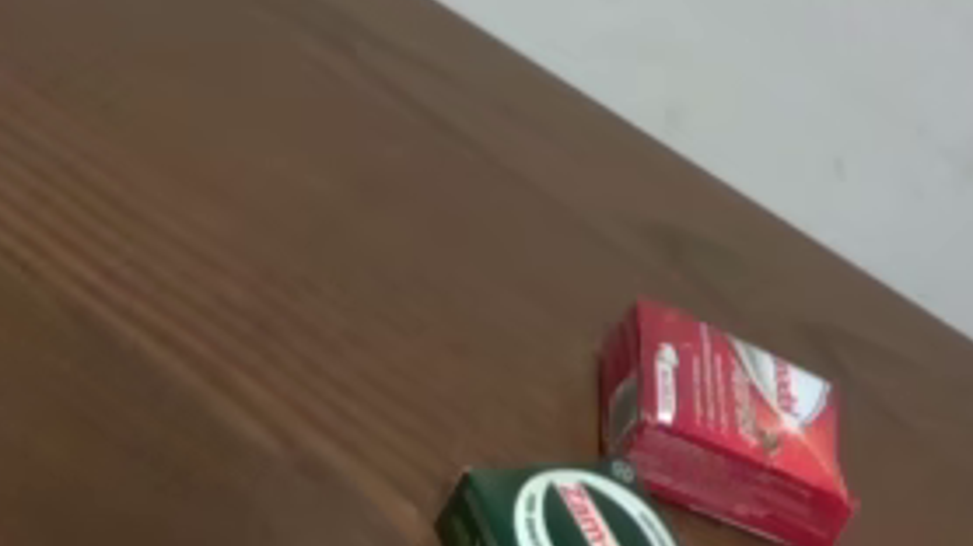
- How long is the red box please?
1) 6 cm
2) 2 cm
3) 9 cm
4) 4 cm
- 3)
